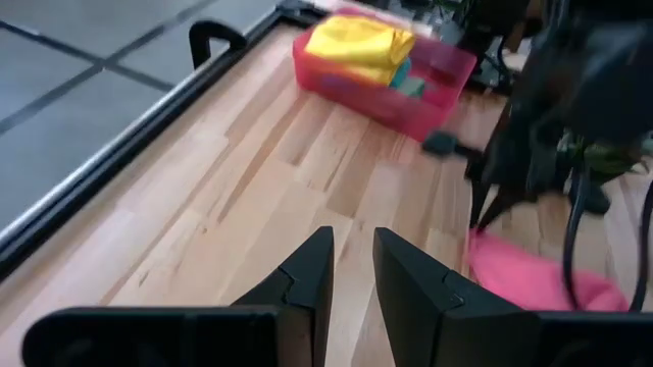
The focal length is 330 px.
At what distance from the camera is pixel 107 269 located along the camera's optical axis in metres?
0.316

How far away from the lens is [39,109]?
5.273 ft

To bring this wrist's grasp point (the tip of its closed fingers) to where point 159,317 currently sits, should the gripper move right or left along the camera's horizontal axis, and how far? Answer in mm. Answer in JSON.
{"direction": "left", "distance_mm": 28}

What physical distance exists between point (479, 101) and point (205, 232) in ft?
1.635

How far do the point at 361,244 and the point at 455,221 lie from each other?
12.7cm

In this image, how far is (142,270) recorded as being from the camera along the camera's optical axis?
1.050 feet

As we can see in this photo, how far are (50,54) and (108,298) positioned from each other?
7.456 feet

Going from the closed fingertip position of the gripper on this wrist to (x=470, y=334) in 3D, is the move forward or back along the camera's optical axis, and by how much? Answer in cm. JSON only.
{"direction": "back", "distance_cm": 6.2}

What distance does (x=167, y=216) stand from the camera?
359 millimetres

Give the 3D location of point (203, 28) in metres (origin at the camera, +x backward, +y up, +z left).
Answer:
(-0.544, 0.264, 0.208)

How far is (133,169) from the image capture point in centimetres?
39.0

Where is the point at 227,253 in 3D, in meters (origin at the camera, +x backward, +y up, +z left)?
(-0.343, -0.069, 0.106)

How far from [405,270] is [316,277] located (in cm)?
2.0

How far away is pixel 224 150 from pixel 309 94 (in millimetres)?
174

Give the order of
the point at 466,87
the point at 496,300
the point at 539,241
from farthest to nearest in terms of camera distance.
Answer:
the point at 466,87 > the point at 539,241 > the point at 496,300

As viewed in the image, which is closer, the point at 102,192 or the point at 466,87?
the point at 102,192

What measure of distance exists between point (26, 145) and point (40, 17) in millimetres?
1178

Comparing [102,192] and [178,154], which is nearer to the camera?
[102,192]

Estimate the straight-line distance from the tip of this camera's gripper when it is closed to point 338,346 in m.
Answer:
0.231

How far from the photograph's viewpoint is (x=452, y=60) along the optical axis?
1.843 ft

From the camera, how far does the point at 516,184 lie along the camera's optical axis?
32.7 cm

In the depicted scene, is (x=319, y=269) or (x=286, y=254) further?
(x=286, y=254)

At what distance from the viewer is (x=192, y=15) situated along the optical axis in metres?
2.346

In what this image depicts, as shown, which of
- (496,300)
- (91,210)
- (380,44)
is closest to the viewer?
(496,300)

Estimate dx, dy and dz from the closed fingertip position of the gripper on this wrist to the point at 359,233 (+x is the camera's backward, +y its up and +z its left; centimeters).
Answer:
(-27.0, -3.5, -2.5)

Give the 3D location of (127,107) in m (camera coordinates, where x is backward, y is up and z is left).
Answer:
(-1.699, 0.411, 1.047)

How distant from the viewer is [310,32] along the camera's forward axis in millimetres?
514
